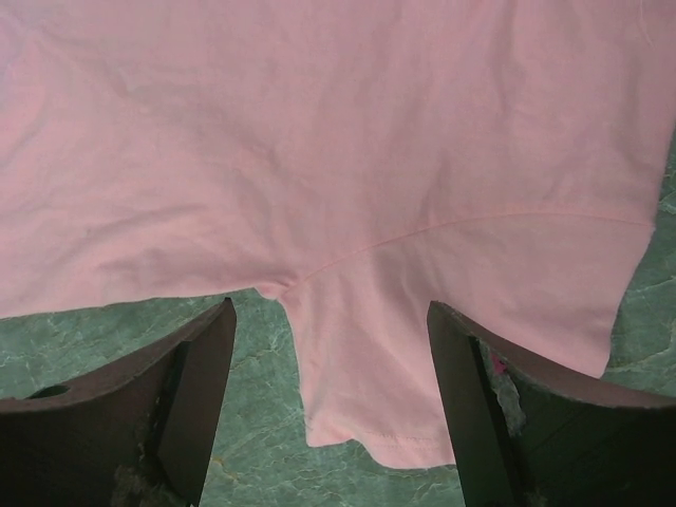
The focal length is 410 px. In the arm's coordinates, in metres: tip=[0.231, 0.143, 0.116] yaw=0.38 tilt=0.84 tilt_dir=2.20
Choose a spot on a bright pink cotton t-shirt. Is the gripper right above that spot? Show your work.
Bright pink cotton t-shirt: at (360, 161)
Going straight down, the gripper lands at: (378, 279)
Offset right in the picture ≈ -0.010 m
Offset up in the picture ≈ 0.071 m
Picture right, in the arm's axes = (cos(yaw), sin(yaw)) = (cos(0.38), sin(0.38)) = (0.929, 0.371)
Picture up, in the arm's axes = (-sin(yaw), cos(yaw)) = (-0.371, 0.929)
Move = offset right × picture right + offset up × picture up = -0.010 × (0.929, 0.371) + 0.071 × (-0.371, 0.929) = (-0.036, 0.062) m
Goal = tip + move = (0.231, 0.143) + (-0.036, 0.062) = (0.195, 0.205) m
Distance to move = √((-0.036)² + 0.062²) = 0.072 m
Lined up (within 0.02 m)? 0.072 ≥ 0.02, so no
